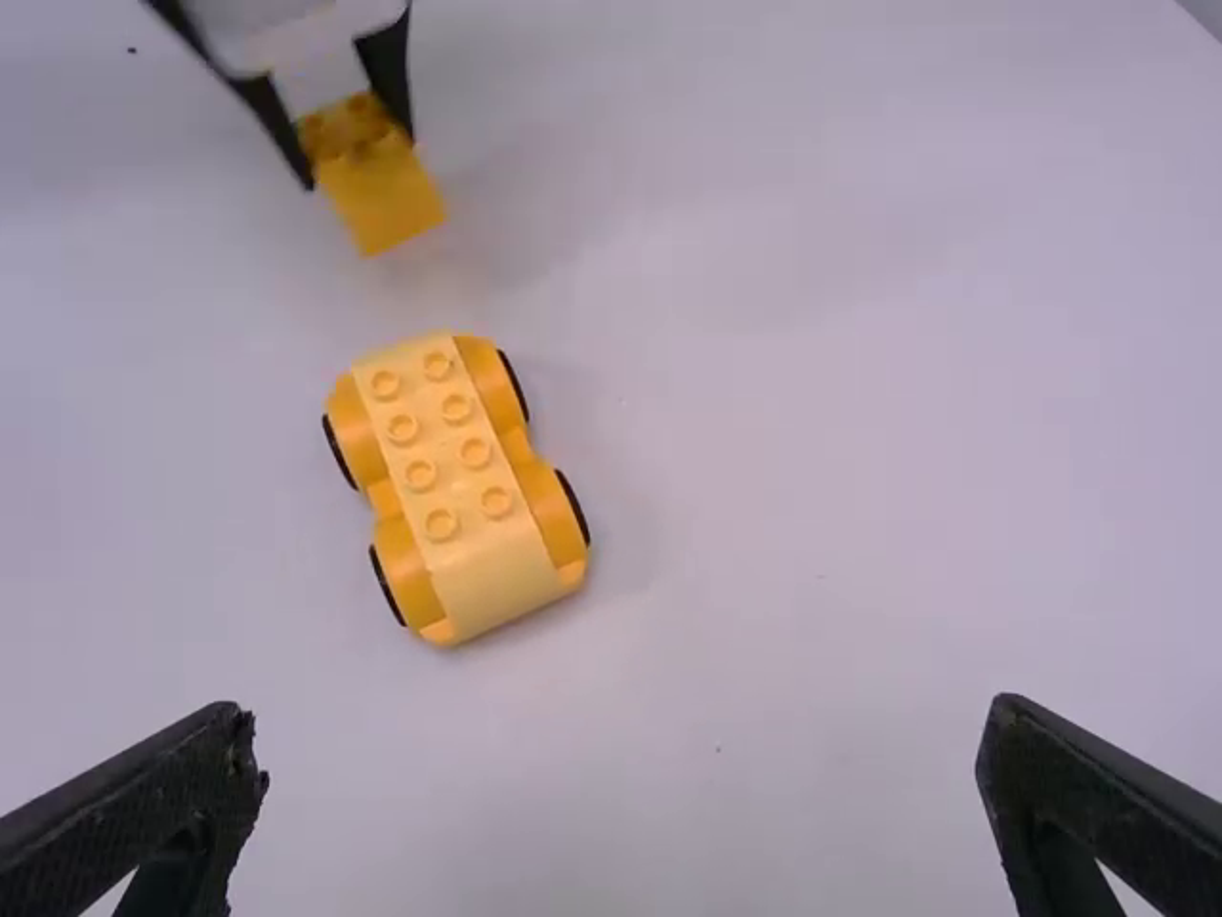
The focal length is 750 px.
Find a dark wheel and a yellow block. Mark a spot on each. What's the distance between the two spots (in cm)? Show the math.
Dark wheel: at (329, 430), depth ~ 22.3 cm
Yellow block: at (371, 172), depth ~ 24.6 cm
Difference across the image ~ 8.6 cm
Depth difference = 24.6 - 22.3 = 2.3 cm
Straight-line distance = sqrt(difference across the image**2 + depth difference**2) = sqrt(8.6**2 + 2.3**2) = 8.9 cm
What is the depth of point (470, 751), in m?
0.214
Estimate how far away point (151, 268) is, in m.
0.281
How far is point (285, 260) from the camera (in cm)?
28.4
